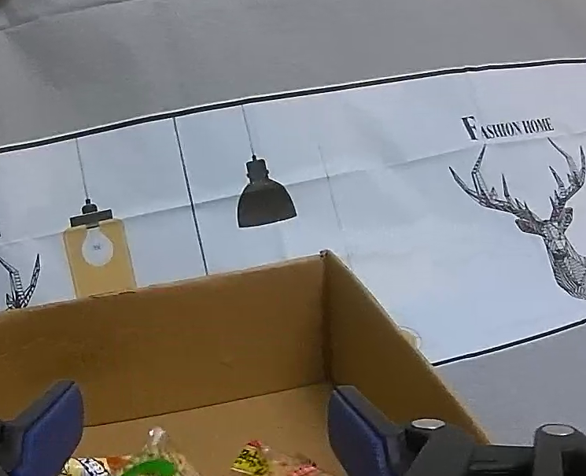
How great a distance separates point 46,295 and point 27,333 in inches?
7.32

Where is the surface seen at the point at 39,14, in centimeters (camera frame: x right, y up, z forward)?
(-24.7, 22.8, 52.0)

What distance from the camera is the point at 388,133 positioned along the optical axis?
602mm

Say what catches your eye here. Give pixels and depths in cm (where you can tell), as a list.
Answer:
- white deer-print band (370, 168)
- yellow label (252, 460)
- open cardboard box (132, 349): 37.7 cm

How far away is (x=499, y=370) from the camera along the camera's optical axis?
0.457 m

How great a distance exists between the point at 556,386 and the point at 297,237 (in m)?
0.282

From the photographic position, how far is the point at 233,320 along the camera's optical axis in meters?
0.386

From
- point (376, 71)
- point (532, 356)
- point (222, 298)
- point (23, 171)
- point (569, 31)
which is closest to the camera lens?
point (222, 298)

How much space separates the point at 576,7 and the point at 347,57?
35.3cm

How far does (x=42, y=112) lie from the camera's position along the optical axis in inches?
20.89

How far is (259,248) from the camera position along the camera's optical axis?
1.870ft

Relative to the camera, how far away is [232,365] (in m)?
0.400

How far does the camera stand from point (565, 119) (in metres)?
0.643

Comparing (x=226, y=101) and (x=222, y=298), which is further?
(x=226, y=101)

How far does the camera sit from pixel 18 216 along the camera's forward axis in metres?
0.526

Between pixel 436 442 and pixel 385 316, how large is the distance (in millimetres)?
219

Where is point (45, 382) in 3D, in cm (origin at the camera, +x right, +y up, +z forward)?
(-16.9, -10.0, 37.1)

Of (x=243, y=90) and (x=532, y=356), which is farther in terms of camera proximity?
(x=243, y=90)
